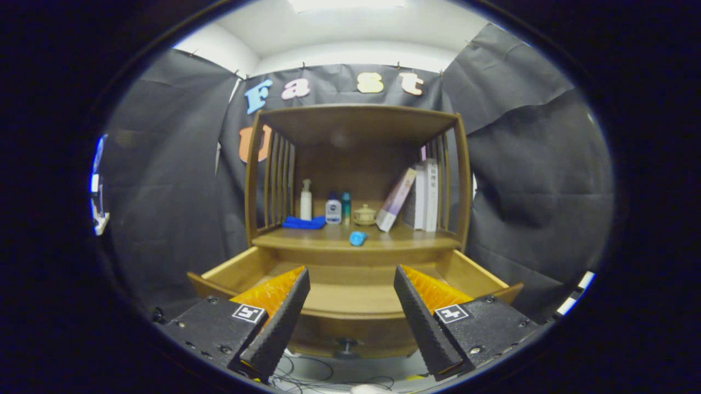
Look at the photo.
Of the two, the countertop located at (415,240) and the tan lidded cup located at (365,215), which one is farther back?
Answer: tan lidded cup
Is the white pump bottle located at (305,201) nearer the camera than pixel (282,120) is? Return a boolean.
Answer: false
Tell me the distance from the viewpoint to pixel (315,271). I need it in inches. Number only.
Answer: 17.4
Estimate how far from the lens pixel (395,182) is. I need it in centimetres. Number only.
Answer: 69.5
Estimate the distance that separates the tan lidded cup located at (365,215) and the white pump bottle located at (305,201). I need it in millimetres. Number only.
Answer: 241
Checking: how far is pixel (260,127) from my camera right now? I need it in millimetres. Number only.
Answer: 392
